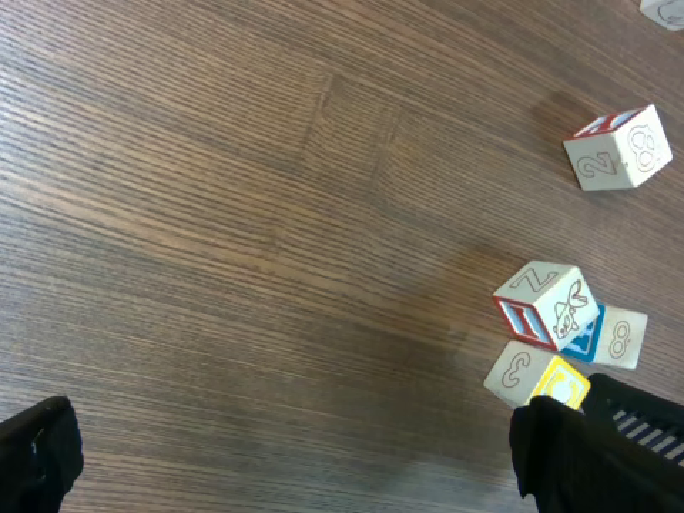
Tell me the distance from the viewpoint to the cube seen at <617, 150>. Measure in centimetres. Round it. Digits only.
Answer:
22
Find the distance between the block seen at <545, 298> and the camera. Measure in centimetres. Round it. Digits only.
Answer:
21
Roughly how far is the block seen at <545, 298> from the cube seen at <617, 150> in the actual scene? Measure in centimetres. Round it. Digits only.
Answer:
8
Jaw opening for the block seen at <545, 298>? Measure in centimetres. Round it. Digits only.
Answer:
4
